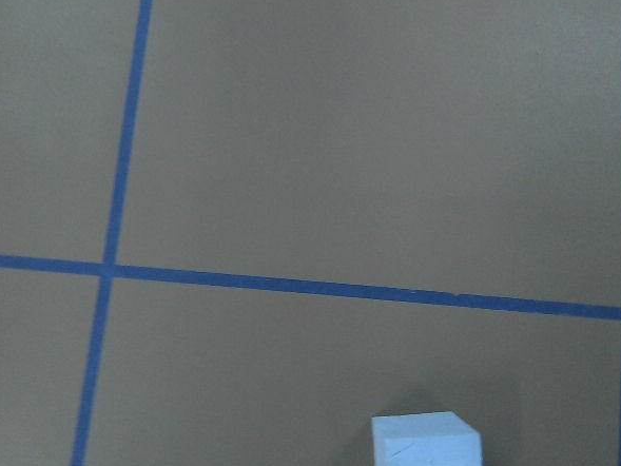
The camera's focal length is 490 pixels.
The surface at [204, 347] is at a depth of 35.0cm.
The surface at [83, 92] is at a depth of 37.0cm.
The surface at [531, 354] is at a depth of 35.5cm.
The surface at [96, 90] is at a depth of 37.0cm.
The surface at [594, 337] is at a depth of 35.7cm.
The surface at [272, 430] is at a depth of 34.4cm.
